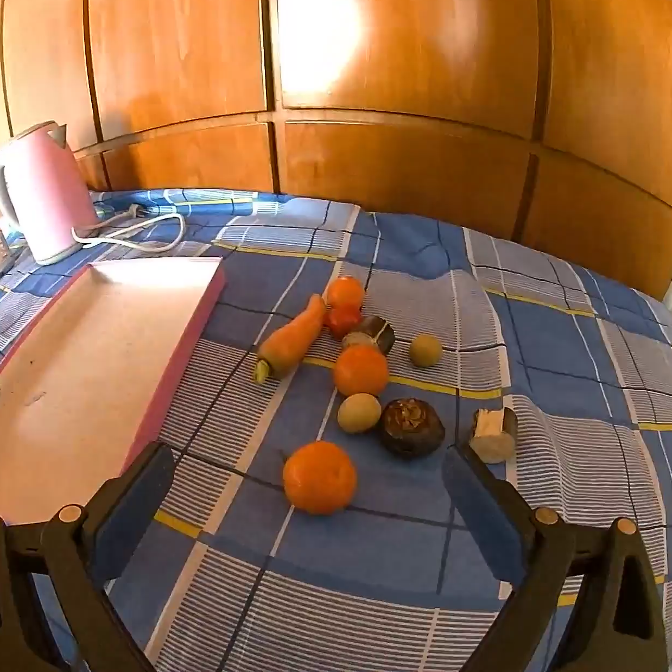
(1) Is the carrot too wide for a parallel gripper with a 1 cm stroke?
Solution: Yes
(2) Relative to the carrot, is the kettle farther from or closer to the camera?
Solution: Farther
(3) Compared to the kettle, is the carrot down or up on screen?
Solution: Down
